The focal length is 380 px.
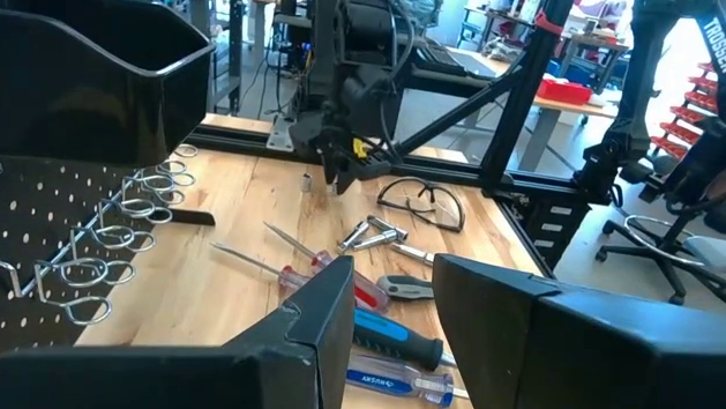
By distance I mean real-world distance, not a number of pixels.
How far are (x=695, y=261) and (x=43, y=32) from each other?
277.5 centimetres

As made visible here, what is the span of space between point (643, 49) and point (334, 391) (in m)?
0.851

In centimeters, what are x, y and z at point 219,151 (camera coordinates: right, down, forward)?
(-26.7, -9.8, 69.8)

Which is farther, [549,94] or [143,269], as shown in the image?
[549,94]

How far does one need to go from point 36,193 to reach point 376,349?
303 millimetres

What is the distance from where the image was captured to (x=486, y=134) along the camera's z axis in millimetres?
3627

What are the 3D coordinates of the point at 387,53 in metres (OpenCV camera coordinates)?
(0.031, -0.192, 0.478)

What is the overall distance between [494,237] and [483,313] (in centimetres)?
57.9

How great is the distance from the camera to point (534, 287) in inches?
2.63

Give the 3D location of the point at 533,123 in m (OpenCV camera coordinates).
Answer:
(1.239, -0.591, 2.707)

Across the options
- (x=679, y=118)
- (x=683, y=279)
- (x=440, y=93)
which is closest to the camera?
(x=440, y=93)

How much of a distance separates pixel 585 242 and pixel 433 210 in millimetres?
2038

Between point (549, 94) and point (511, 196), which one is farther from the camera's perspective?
point (549, 94)

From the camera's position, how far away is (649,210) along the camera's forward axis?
2.662 metres

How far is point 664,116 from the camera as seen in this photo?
10.962 feet

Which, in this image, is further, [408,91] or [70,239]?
[408,91]

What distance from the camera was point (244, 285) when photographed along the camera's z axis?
0.429 m

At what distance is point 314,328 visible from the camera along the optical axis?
2.50 inches

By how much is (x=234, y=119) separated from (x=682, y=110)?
12.811 ft

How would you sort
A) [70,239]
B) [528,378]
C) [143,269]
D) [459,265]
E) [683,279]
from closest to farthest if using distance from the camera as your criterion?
[528,378]
[459,265]
[70,239]
[143,269]
[683,279]

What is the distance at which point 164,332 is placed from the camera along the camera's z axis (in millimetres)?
359

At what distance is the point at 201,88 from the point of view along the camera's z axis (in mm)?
194

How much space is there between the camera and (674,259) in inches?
79.15
